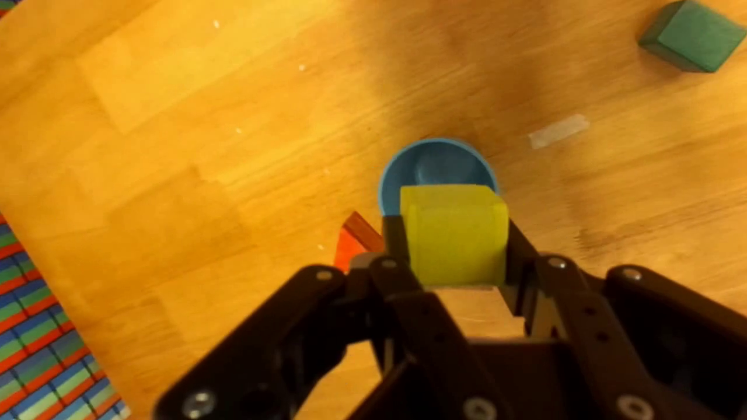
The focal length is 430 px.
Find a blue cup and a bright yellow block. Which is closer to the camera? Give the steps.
Blue cup: pixel (439, 161), depth ~ 33.0 cm
Bright yellow block: pixel (455, 214), depth ~ 14.4 cm
Depths: 14.4 < 33.0
Answer: bright yellow block
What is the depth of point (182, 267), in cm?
46.0
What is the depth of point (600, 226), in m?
0.330
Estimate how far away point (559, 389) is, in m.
0.083
